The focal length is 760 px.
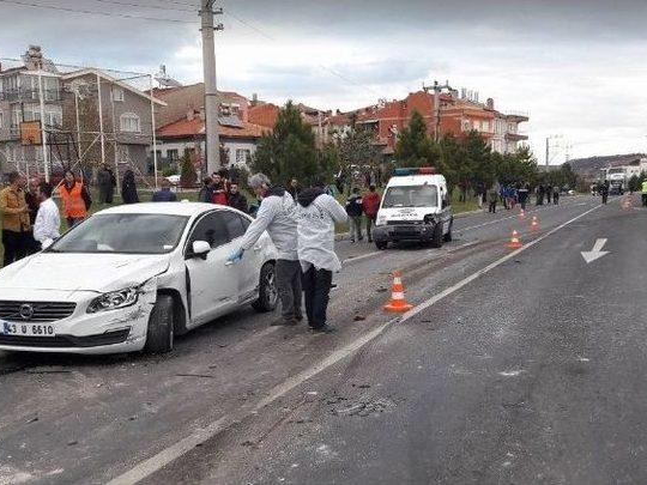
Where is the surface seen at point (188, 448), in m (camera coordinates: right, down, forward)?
(-0.85, 1.30, 4.79)

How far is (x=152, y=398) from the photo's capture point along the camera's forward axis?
19.4 feet

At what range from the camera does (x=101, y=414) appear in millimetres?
5527

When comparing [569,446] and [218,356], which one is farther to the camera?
[218,356]

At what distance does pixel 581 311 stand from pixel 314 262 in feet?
11.4

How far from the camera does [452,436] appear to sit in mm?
4926

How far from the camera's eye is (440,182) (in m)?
20.6

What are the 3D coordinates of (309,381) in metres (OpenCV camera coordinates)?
(-0.11, 1.15, 6.29)

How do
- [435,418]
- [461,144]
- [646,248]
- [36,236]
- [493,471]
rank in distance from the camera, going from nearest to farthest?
[493,471] → [435,418] → [36,236] → [646,248] → [461,144]

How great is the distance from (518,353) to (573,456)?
2631mm

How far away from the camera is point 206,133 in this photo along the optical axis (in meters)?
18.3

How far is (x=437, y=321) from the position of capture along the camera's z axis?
8.82 metres

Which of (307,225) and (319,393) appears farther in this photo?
(307,225)

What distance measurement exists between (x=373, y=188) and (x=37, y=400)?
1638cm

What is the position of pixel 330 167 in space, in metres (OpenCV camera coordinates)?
(0.21, -2.40, 24.17)

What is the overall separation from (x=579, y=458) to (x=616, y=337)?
141 inches

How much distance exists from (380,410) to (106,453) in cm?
192

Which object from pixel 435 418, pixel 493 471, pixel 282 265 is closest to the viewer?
pixel 493 471

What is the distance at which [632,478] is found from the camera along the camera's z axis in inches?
167

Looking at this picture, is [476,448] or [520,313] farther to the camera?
[520,313]

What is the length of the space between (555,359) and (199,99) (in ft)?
250

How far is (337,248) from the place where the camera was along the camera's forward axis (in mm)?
19810

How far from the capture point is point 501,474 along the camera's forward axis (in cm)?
431
